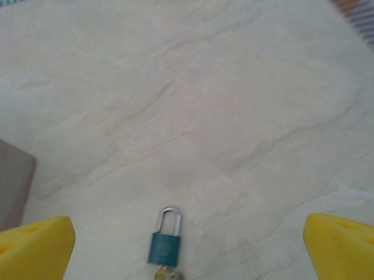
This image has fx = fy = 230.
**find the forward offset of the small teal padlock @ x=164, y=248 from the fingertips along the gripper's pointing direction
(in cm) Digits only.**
6.2

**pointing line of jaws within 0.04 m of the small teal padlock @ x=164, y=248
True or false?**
False.

